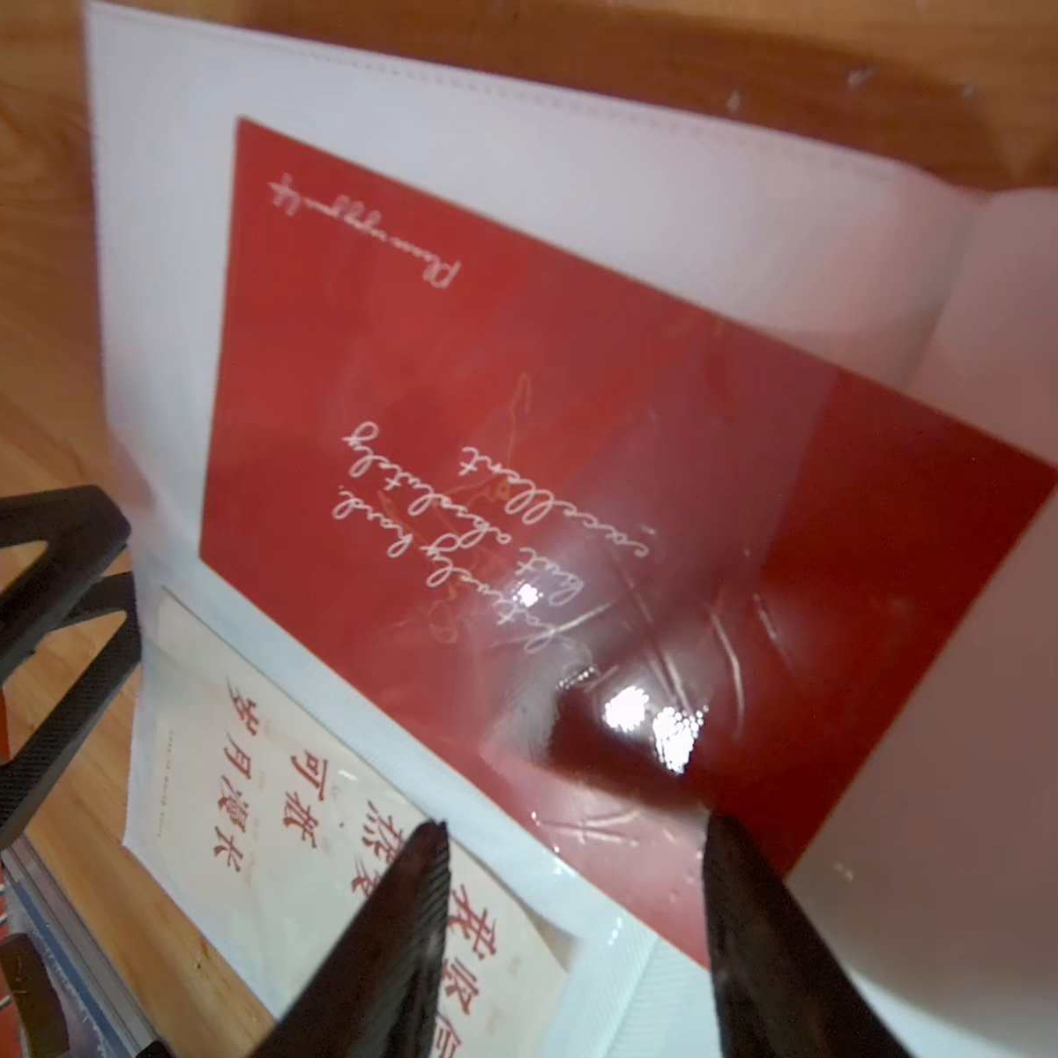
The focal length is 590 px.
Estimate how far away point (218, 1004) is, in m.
0.26
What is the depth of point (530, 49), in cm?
10.4
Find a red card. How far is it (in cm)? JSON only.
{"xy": [636, 548], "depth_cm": 10.0}
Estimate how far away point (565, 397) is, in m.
0.10
